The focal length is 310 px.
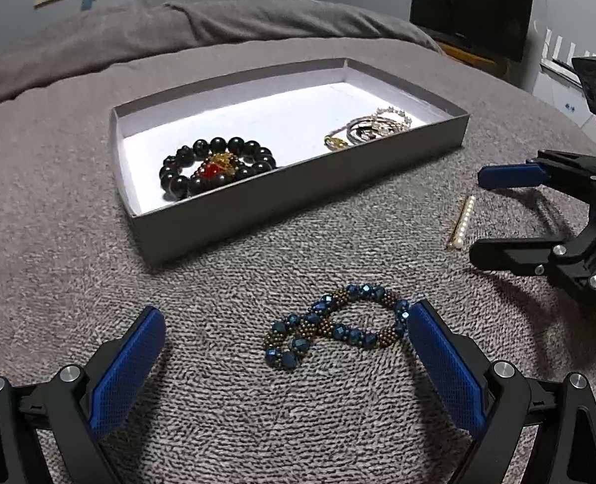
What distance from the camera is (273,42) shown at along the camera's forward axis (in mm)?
593

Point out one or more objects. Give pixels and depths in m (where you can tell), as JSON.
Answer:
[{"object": "grey box", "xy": [302, 181], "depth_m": 0.174}, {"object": "black bead bracelet", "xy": [215, 170]}, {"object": "dark TV", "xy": [468, 5], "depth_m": 0.996}, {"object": "blue bead bracelet", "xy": [332, 332]}]

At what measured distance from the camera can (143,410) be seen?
0.099 metres

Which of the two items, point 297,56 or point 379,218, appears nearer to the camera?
point 379,218

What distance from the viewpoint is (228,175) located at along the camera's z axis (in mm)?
189

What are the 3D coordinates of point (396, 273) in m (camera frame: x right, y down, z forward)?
(0.052, 0.017, 0.157)

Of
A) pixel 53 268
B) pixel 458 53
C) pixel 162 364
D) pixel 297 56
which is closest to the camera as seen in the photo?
pixel 162 364

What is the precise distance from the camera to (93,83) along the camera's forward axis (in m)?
0.421

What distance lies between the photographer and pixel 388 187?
208 mm

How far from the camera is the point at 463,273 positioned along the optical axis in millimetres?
154

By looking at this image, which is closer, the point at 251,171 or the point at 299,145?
the point at 251,171

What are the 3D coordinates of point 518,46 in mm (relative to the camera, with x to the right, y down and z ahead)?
(1010, -853, 898)

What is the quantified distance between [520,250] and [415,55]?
0.670m

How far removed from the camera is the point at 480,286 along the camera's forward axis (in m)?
0.145

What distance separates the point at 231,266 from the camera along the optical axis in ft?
0.510

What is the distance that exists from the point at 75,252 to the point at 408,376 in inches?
7.79

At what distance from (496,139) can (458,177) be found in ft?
0.433

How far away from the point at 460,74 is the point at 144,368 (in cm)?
71.7
